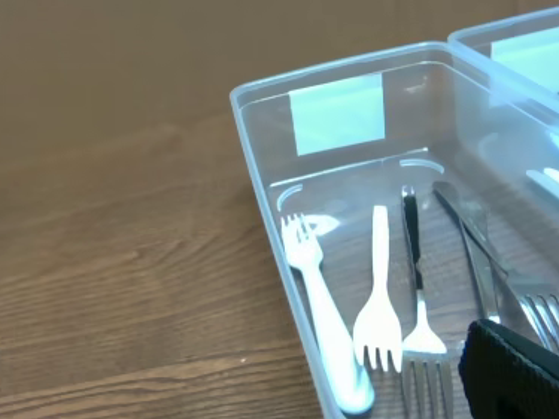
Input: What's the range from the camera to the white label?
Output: Roughly 42.0cm from the viewpoint.
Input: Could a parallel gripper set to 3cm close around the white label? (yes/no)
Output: no
